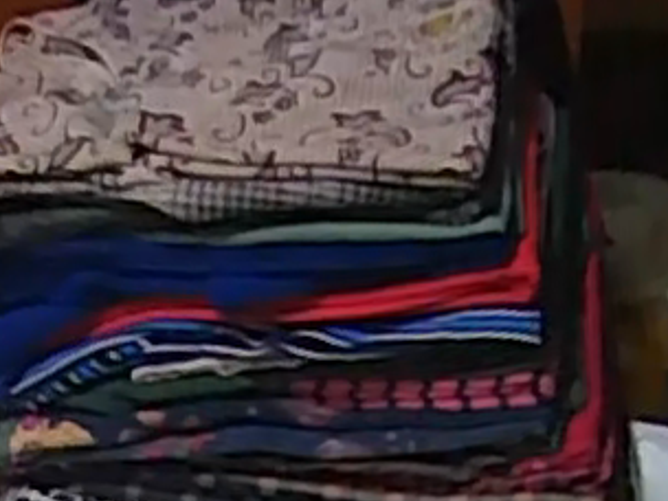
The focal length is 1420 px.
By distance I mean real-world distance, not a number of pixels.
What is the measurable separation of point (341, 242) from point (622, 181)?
0.91m

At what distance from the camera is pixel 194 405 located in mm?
657

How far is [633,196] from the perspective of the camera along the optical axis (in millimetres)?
1490

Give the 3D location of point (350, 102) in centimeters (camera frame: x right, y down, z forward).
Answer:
(0.7, -6.9, 66.5)

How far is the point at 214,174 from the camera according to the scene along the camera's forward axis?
24.09 inches

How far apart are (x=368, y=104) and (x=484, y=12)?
0.303ft

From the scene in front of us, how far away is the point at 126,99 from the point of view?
2.308ft

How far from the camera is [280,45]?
75.3 centimetres

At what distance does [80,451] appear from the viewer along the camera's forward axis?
0.66 meters

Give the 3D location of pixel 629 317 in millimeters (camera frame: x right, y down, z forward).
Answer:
(288, 66, 1429)

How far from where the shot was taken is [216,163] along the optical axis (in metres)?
0.61

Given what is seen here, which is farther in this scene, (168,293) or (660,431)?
(660,431)

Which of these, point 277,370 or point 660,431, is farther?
point 660,431

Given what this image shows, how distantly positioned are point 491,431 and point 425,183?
0.12m

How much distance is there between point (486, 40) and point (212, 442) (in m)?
0.23

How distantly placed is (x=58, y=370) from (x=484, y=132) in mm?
223

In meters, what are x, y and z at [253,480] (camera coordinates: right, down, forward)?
(-0.037, 0.107, 0.661)

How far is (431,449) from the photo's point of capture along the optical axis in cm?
65.2

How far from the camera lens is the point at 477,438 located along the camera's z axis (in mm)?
649

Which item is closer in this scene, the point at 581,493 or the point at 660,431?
the point at 581,493

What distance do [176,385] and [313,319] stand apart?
72mm
